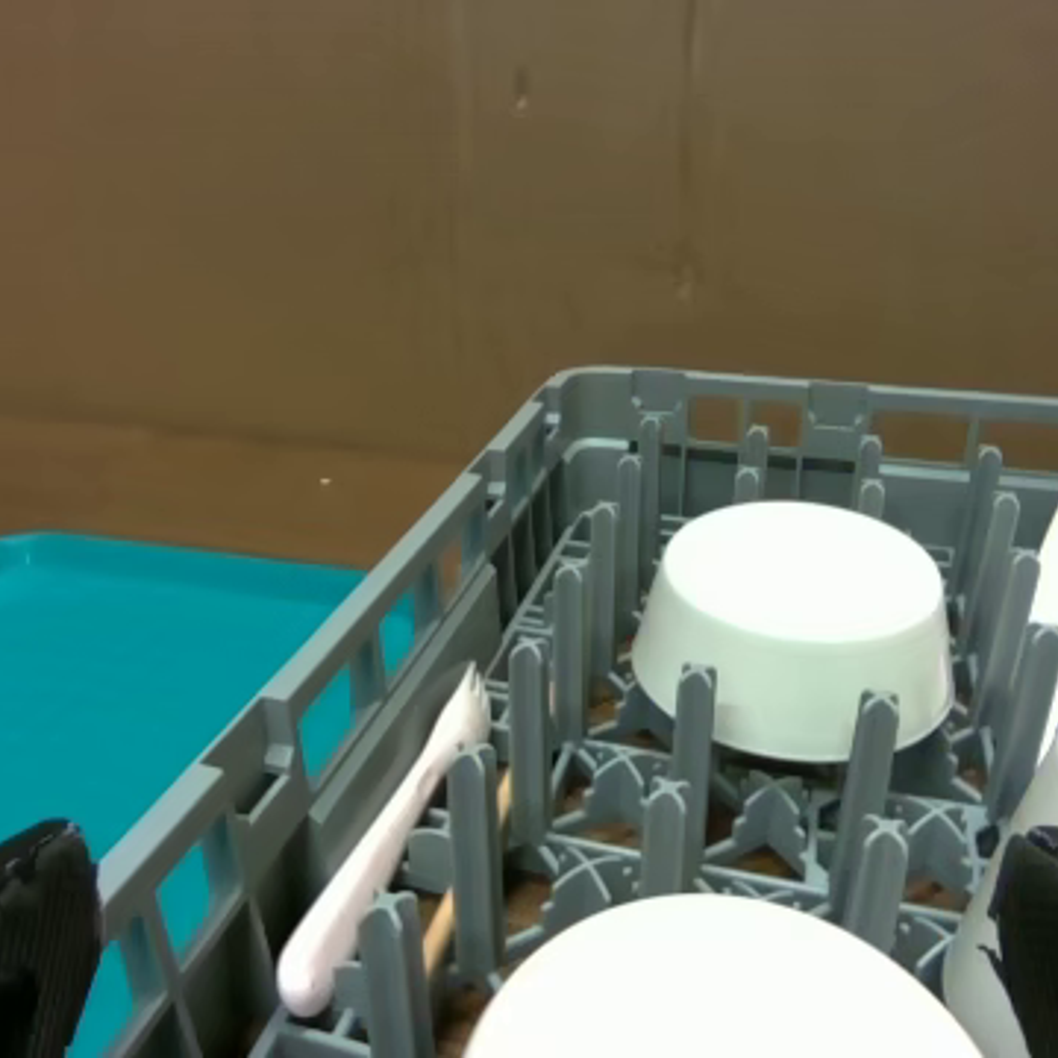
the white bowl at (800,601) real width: 10.4 cm
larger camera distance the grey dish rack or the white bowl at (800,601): the white bowl
